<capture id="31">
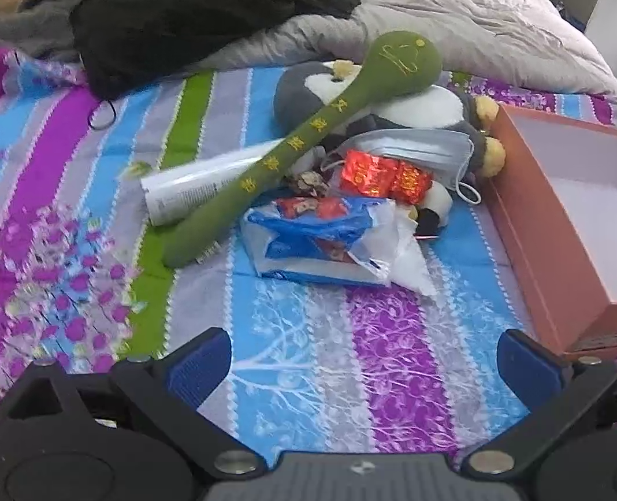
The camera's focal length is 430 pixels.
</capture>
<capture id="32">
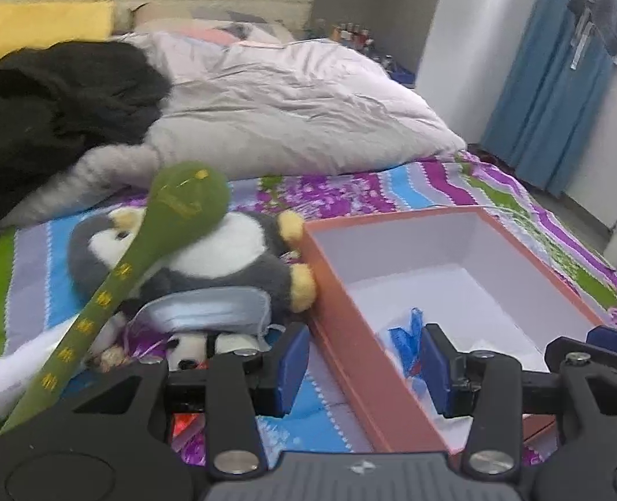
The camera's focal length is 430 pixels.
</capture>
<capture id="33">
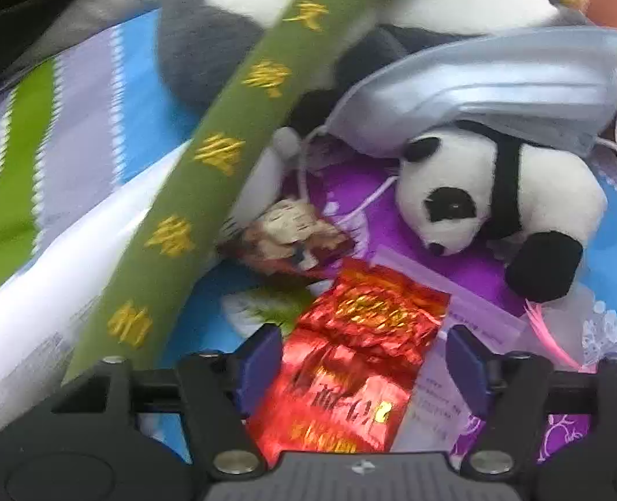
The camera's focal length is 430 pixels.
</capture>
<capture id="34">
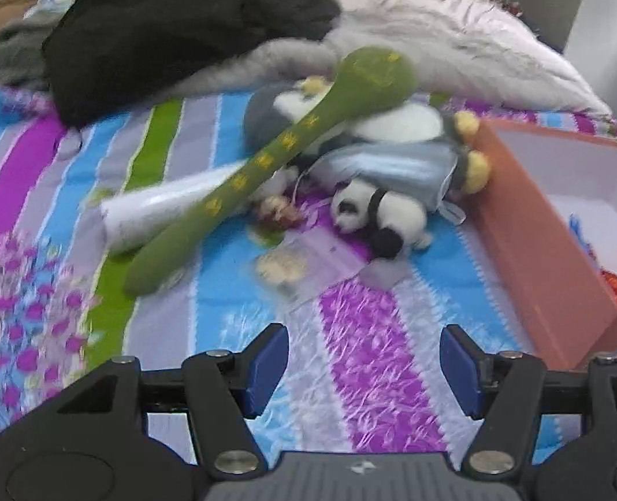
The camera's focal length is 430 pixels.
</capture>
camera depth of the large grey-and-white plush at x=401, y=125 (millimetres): 507
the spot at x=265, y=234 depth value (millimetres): 483
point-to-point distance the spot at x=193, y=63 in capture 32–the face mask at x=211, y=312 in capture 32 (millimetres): 876
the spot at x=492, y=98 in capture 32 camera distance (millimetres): 2310
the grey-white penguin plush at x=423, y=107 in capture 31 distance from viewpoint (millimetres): 527
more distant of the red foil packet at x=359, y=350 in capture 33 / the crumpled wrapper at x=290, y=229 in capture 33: crumpled wrapper
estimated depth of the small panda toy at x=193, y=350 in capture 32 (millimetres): 446
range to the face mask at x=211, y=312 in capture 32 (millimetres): 453
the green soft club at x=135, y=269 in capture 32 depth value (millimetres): 457
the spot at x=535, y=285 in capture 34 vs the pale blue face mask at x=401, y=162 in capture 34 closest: spot at x=535, y=285 in capture 34
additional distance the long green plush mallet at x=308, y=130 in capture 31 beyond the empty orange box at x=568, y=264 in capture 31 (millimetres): 103
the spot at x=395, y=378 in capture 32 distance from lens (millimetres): 379
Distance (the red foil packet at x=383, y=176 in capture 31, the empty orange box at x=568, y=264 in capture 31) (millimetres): 225
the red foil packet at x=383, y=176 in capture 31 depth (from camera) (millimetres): 477
